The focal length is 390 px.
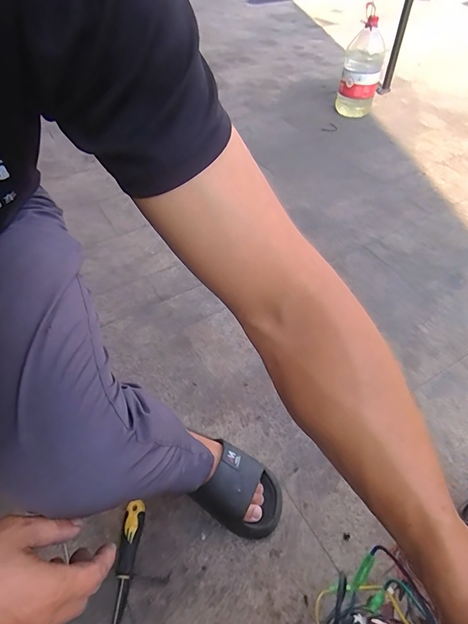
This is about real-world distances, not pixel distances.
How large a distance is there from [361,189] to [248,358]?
2.769 ft

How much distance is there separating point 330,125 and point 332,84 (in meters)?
0.38

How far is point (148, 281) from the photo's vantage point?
1008 millimetres

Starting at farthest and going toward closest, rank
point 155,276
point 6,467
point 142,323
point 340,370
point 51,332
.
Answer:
point 155,276
point 142,323
point 51,332
point 6,467
point 340,370

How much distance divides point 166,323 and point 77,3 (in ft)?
2.52

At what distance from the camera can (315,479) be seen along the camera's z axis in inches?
27.43

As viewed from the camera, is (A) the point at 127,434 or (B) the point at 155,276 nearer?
(A) the point at 127,434

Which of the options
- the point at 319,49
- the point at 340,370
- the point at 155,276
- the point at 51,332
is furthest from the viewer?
the point at 319,49

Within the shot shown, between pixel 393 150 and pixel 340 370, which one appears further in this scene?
pixel 393 150

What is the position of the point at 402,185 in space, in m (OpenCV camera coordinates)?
(0.588, -0.441, 1.350)

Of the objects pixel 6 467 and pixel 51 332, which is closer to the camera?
pixel 6 467

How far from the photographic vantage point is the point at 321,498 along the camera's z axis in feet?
2.22

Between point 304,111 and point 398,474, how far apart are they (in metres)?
1.74

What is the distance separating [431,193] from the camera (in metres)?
1.30

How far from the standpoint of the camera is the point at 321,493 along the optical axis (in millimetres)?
682

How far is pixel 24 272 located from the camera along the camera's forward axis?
37.6 cm

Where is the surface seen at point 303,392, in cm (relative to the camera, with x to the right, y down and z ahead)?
(4.6, 5.4, 26.0)

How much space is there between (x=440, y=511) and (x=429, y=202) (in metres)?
1.25

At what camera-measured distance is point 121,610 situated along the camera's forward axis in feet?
1.86

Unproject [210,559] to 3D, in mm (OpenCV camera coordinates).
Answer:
(-38, 394, 615)

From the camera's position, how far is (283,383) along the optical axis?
0.27 meters

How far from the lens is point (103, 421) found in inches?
12.46

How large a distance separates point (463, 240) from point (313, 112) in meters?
0.89
